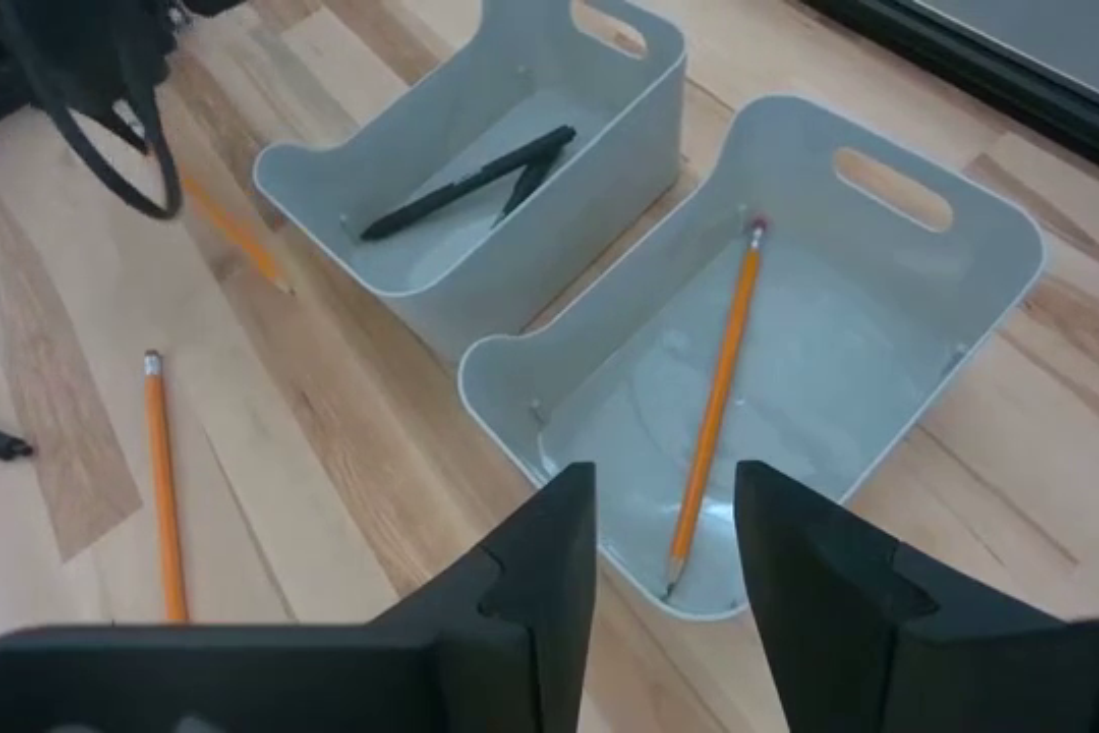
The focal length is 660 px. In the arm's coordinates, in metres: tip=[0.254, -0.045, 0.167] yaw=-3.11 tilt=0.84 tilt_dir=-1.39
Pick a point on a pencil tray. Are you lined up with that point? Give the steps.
Pencil tray: at (892, 284)
Going straight down, the gripper lands at: (697, 615)
Error right in the image ≈ 0.101 m
Error up in the image ≈ 0.146 m
Image right, in the arm's axes = (cos(yaw), sin(yaw)) = (cos(-3.11), sin(-3.11)) = (-1.000, -0.032)
Image up, in the arm's axes = (-sin(yaw), cos(yaw)) = (0.032, -1.000)
Move = error right × image right + error up × image up = 0.101 × (-1.000, -0.032) + 0.146 × (0.032, -1.000) = (-0.096, -0.149) m
Target = tip + move = (0.254, -0.045) + (-0.096, -0.149) = (0.158, -0.194) m
Distance to move = √((-0.096)² + (-0.149)²) = 0.177 m
Lined up (within 0.02 m)? 0.177 ≥ 0.02, so no
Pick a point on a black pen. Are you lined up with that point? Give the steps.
Black pen: at (552, 141)
Going straight down, the gripper lands at: (697, 615)
Error right in the image ≈ -0.069 m
Error up in the image ≈ 0.261 m
Image right, in the arm's axes = (cos(yaw), sin(yaw)) = (cos(-3.11), sin(-3.11)) = (-1.000, -0.032)
Image up, in the arm's axes = (-sin(yaw), cos(yaw)) = (0.032, -1.000)
Move = error right × image right + error up × image up = -0.069 × (-1.000, -0.032) + 0.261 × (0.032, -1.000) = (0.077, -0.259) m
Target = tip + move = (0.254, -0.045) + (0.077, -0.259) = (0.331, -0.304) m
Distance to move = √(0.077² + (-0.259)²) = 0.270 m
Lined up (within 0.02 m)? 0.270 ≥ 0.02, so no
